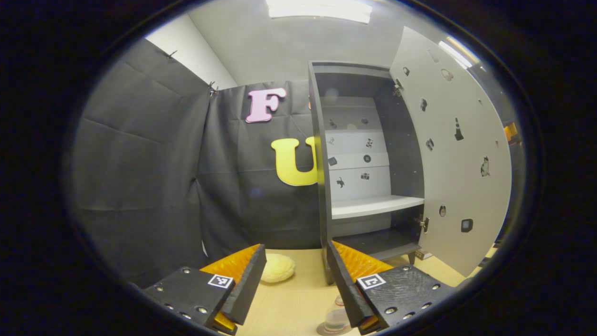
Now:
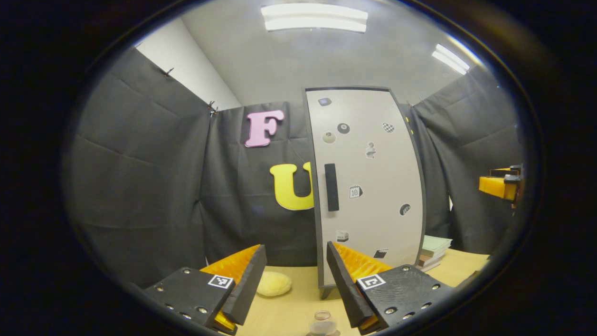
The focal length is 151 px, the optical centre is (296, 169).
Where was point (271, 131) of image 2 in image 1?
[273, 107]
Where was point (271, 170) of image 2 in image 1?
[273, 144]
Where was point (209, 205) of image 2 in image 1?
[207, 182]
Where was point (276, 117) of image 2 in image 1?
[278, 94]
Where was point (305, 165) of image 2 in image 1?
[307, 140]
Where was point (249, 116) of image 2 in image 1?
[250, 93]
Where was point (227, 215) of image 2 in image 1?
[226, 192]
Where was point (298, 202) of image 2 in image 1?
[301, 177]
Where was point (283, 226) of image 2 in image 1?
[284, 203]
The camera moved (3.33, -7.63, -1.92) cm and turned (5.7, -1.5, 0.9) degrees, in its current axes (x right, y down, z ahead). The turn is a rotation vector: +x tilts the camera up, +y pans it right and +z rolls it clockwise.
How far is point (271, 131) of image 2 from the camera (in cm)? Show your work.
Same point in image 1: (273, 107)
Lens distortion: too large to triangulate
Estimated depth ≈ 103.5 cm
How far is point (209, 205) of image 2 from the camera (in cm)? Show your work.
Same point in image 1: (207, 182)
Lens distortion: too large to triangulate
Estimated depth ≈ 84.1 cm
